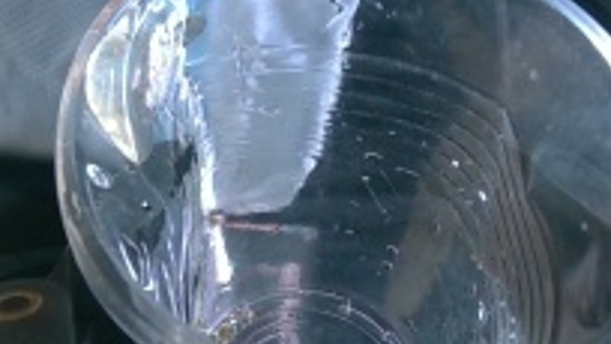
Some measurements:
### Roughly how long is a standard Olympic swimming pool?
50 metres

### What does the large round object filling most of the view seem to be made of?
It seems to be made of clear plastic.

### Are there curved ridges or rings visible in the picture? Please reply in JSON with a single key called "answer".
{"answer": "yes"}

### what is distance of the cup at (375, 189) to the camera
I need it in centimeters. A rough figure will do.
Depth: 16 cm.

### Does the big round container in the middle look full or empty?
It looks empty

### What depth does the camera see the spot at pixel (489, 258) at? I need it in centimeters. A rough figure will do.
14 cm or so.

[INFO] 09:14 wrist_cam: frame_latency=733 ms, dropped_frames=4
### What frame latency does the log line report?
733 ms

